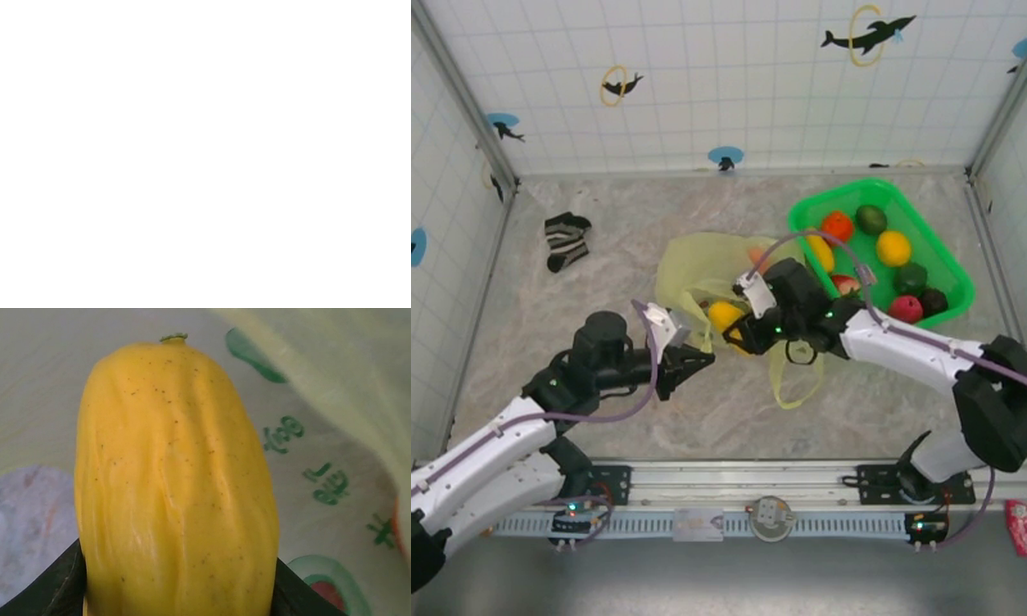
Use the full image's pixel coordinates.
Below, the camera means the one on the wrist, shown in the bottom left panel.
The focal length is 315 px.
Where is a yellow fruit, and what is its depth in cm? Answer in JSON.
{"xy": [173, 478], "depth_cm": 6.8}
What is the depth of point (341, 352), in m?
0.206
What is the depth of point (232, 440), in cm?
7.4
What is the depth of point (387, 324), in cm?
20.0
